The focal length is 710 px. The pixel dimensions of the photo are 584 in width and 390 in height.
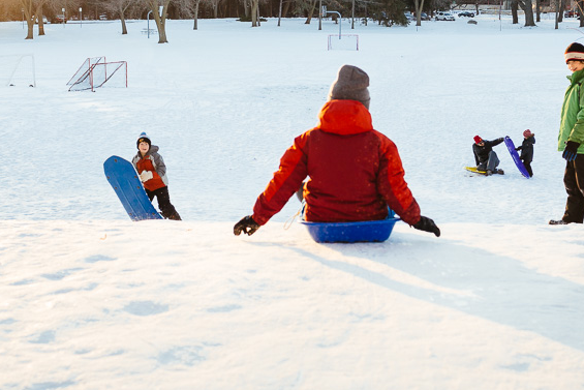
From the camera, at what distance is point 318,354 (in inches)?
133

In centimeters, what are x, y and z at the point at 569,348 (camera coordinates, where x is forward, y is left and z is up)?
(344, -133, -73)

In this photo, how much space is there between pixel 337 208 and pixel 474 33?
187 feet

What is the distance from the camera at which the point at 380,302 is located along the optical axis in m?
4.02

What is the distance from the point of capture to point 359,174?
485 centimetres

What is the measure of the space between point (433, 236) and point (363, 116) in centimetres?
151

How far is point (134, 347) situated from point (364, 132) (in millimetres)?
2137

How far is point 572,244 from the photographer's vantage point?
206 inches

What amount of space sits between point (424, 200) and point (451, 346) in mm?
6838

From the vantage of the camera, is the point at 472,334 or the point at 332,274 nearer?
the point at 472,334

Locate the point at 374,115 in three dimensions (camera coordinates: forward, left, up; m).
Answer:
(17.67, -2.05, 1.98)

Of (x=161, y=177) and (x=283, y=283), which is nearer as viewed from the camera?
(x=283, y=283)

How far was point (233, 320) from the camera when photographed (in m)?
3.79

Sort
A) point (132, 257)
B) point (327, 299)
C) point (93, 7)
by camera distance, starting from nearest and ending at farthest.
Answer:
point (327, 299) → point (132, 257) → point (93, 7)

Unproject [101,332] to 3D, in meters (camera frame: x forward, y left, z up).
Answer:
(3.63, 0.96, -0.69)

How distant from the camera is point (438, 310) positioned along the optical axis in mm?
3895

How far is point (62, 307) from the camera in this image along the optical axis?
13.0 ft

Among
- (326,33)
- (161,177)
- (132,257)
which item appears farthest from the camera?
(326,33)

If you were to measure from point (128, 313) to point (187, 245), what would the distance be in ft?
4.70

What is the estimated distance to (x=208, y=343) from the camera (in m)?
3.50

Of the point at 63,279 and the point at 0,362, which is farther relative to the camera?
the point at 63,279

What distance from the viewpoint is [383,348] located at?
345 centimetres

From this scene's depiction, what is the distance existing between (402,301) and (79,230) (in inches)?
126
